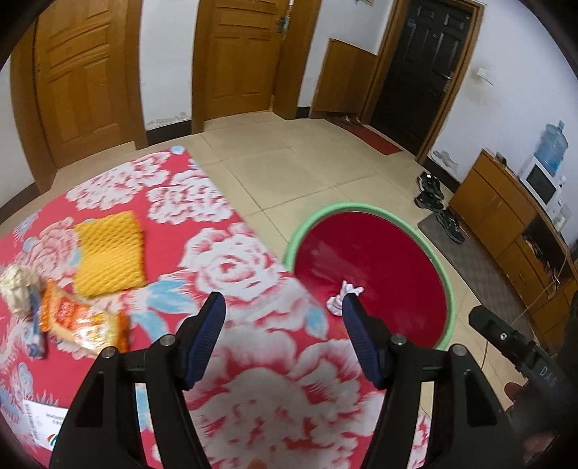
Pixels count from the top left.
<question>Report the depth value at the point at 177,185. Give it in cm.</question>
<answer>about 25.7 centimeters</answer>
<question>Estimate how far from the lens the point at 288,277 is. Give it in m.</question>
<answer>about 0.199 meters</answer>
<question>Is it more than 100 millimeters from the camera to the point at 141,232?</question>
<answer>yes</answer>
